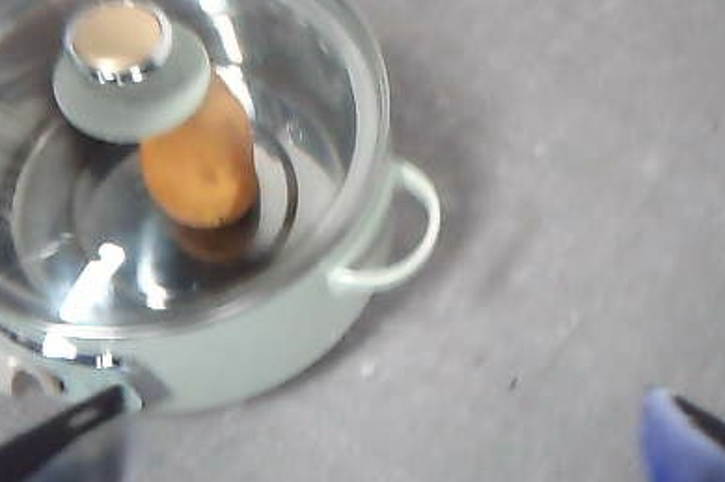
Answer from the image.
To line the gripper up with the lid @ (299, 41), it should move 5.0 cm to the left and 0.8 cm up.
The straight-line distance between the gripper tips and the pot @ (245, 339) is 27.0 cm.
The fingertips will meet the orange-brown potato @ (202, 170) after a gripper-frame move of 9.8 cm to the left, 5.1 cm down and 31.2 cm forward.
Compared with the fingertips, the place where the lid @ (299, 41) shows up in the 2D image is higher.
